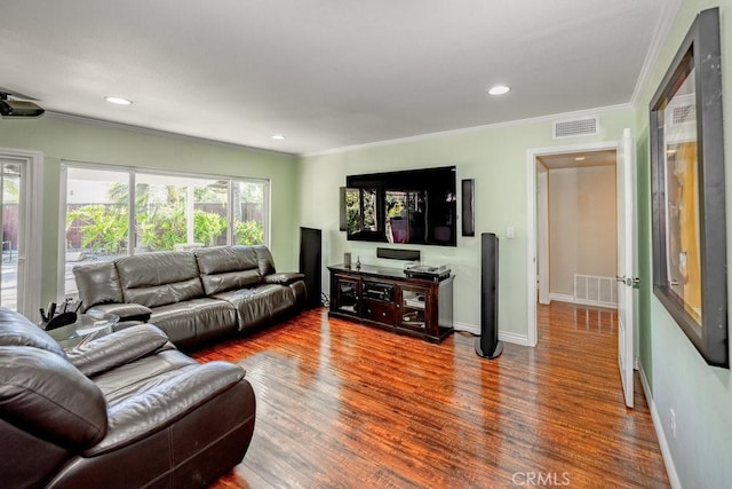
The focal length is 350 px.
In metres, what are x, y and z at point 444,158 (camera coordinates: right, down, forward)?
(0.95, -1.04, 4.24)

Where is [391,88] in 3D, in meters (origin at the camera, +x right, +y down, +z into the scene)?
(0.21, -1.25, 2.81)

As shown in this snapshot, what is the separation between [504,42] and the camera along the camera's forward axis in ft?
6.81

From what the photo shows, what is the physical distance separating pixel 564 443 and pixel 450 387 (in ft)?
2.83

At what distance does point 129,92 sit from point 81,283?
1.90 metres

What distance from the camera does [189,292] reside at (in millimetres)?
4062

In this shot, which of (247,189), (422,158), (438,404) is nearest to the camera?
(438,404)

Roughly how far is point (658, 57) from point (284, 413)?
10.8 feet

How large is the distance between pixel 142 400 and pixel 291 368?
1767 millimetres

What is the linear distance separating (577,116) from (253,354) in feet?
13.0

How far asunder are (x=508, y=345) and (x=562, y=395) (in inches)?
42.6

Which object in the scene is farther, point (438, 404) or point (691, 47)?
point (438, 404)

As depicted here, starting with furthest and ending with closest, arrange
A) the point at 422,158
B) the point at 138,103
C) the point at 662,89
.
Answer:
the point at 422,158, the point at 138,103, the point at 662,89

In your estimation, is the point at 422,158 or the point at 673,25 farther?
the point at 422,158

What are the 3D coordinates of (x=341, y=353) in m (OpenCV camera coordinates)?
(-0.25, 1.09, 3.50)

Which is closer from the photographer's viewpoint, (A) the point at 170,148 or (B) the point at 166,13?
(B) the point at 166,13

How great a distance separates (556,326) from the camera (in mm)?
4371

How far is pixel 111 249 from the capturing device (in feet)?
13.4

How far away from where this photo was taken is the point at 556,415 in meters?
2.39

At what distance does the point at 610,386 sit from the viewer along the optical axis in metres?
2.79

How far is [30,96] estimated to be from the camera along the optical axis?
3.03 metres

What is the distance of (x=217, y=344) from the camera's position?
3.79 meters

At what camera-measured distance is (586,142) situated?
338 cm
